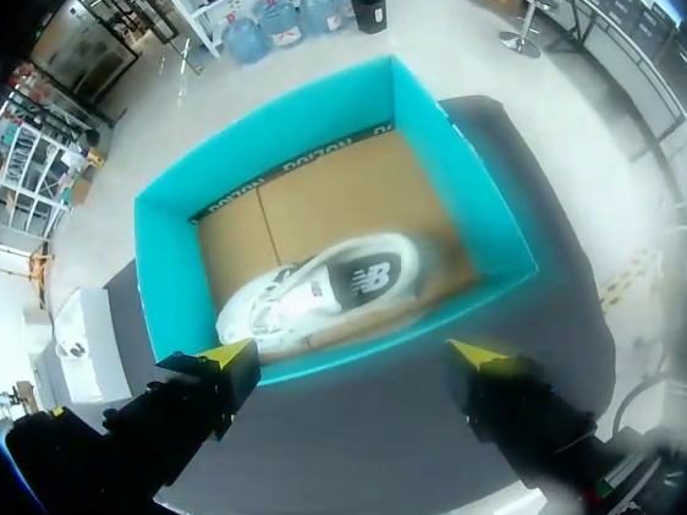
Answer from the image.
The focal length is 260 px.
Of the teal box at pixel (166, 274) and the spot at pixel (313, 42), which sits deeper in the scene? the spot at pixel (313, 42)
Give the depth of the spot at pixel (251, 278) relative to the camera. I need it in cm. 38 cm
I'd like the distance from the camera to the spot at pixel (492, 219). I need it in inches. 9 in
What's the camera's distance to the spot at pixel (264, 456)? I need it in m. 0.34 m
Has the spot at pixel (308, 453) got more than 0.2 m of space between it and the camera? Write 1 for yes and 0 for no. 1
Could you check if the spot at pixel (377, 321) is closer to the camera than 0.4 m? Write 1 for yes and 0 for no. 1
